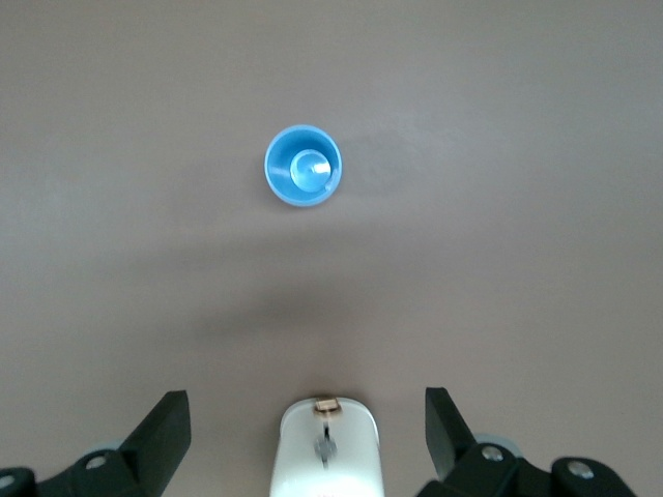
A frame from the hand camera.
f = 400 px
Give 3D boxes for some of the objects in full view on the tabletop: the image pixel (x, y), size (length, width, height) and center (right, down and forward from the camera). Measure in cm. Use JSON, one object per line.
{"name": "blue plastic cup", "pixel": [303, 164], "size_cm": [8.7, 8.6, 9.0], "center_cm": [-3.1, -9.7, 48.6]}

